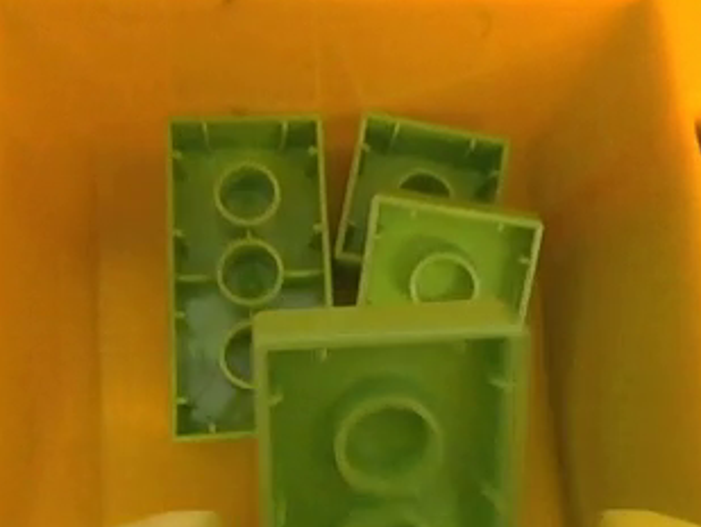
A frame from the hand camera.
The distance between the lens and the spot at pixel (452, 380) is 0.122 m.
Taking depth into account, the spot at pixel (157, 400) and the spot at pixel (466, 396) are 0.089 m apart.
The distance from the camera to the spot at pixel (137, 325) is 0.192 m.
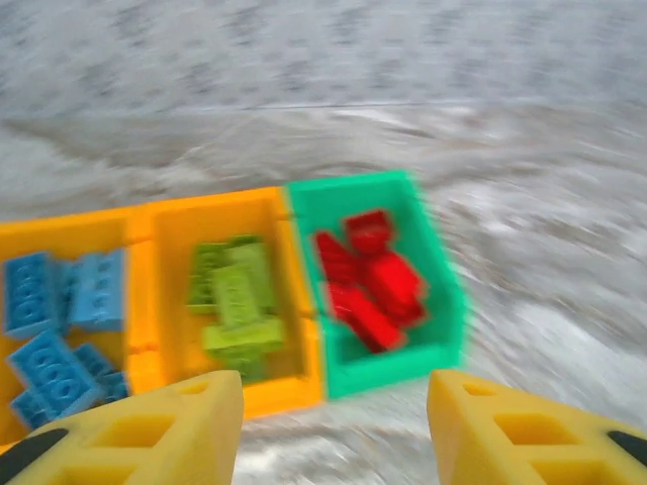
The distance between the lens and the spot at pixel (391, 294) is 0.336 m.
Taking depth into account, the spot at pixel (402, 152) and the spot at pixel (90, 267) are 0.363 m apart.
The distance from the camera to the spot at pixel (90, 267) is 0.339 m.
